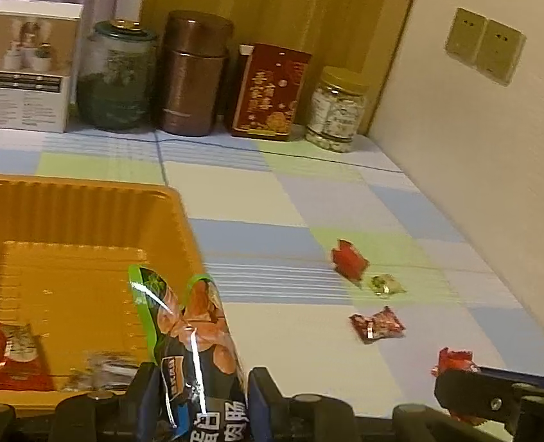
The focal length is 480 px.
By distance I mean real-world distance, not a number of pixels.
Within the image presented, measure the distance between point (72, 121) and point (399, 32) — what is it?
2.148 feet

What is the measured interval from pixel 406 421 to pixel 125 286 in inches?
15.40

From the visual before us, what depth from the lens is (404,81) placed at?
2.991ft

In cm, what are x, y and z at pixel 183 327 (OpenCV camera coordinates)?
(-3.0, 3.6, 15.7)

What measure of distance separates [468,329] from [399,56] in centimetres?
60.5

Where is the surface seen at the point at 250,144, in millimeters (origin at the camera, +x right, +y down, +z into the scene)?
(-36, -130, 813)

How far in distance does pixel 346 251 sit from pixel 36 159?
0.421 m

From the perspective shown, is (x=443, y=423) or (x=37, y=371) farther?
(x=37, y=371)

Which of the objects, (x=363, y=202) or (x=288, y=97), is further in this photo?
(x=288, y=97)

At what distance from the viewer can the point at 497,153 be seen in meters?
0.697

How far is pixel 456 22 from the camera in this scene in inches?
30.20

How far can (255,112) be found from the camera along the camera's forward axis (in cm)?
80.7

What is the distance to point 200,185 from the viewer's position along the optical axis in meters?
0.652

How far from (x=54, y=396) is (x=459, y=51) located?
803 mm

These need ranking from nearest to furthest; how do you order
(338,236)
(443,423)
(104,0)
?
(443,423), (338,236), (104,0)

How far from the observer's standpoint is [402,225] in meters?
0.717

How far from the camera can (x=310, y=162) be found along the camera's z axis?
2.699ft

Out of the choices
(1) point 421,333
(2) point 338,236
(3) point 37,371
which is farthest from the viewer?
(2) point 338,236

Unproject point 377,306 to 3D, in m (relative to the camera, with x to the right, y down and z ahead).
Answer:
(0.121, 0.094, 0.530)

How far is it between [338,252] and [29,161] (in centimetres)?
41.6

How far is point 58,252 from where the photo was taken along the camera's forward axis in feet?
1.482

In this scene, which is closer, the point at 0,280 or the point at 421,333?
the point at 0,280

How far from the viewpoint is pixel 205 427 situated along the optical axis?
0.128 m
